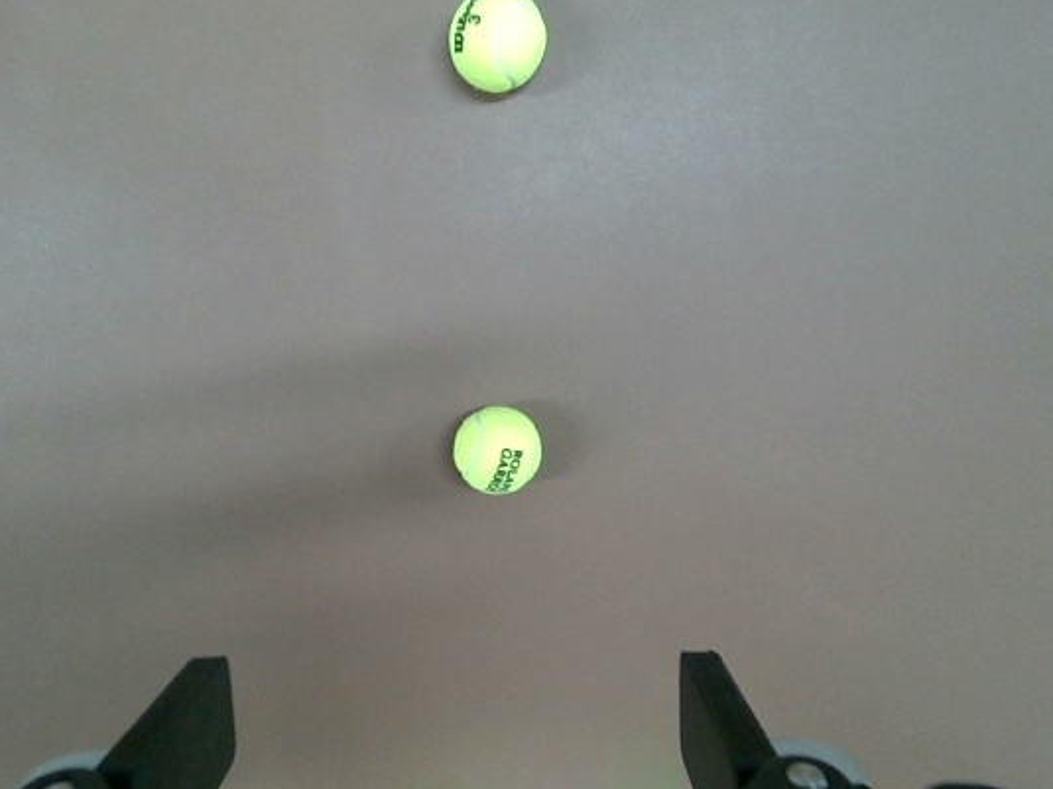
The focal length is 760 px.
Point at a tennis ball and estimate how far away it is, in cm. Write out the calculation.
Pixel: (495, 30)
Endpoints: (461, 75), (535, 2)
Size in the image = sqrt((535 - 461)**2 + (75 - 2)**2) = 104 px
Physical size ~ 6.9 cm
Distance = focal length * physical size / size in the image = 760 * 6.9 / 104 = 50.4 cm
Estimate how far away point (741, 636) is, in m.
0.669
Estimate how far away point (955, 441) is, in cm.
63.1
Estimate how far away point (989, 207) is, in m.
0.591
